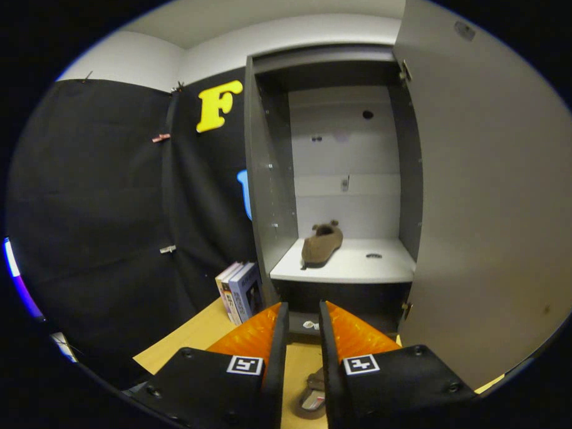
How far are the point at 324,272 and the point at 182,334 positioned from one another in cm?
61.1

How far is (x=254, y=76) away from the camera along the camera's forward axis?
0.401m

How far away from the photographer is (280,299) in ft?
1.775

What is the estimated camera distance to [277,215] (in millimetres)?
547

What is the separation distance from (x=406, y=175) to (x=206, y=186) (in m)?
0.861

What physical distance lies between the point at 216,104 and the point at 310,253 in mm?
970

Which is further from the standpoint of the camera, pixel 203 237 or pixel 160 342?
pixel 203 237

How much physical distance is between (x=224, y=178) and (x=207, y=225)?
28.5cm

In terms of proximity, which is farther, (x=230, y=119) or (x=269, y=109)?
(x=230, y=119)

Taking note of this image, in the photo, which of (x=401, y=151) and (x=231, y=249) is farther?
(x=231, y=249)

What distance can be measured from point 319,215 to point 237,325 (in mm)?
567

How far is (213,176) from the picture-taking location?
96.2cm

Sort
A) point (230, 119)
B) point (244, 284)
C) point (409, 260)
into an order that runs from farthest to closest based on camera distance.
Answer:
1. point (230, 119)
2. point (244, 284)
3. point (409, 260)

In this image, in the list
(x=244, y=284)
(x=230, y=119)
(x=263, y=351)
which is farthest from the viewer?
(x=230, y=119)

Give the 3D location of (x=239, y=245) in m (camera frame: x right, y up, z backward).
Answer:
(-0.230, -0.172, -0.970)

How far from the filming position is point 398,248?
533mm

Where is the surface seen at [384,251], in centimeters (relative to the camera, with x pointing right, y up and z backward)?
(28.1, -12.1, -53.0)

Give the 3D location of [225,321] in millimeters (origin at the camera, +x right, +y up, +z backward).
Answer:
(-247, -472, -673)

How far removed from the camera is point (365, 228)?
2.143ft

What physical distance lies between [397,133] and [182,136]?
1.033m

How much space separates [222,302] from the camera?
2.662ft

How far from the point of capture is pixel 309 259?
484 millimetres

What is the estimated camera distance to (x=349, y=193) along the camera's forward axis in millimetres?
647
